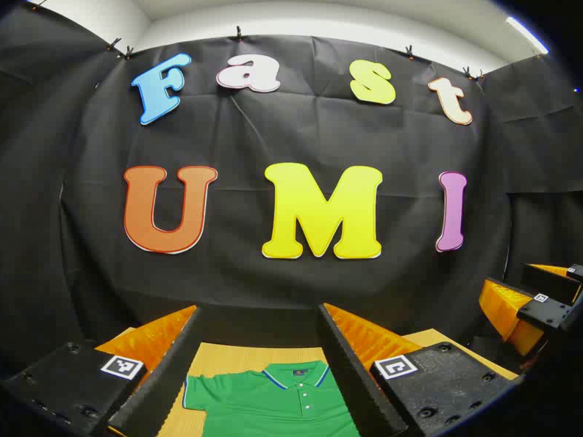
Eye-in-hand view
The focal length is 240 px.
the surface at (x=212, y=64) depth (metres) ... 0.647
depth of the surface at (x=248, y=236) (metres) ... 0.631
lens-to-surface at (x=436, y=126) distance (metres) ... 0.670
